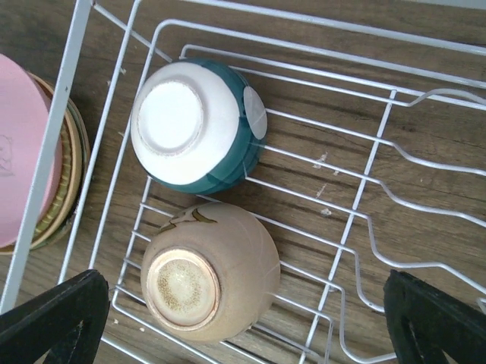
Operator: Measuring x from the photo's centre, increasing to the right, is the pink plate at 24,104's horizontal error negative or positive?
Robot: negative
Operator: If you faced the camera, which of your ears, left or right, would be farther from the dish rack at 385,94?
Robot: right
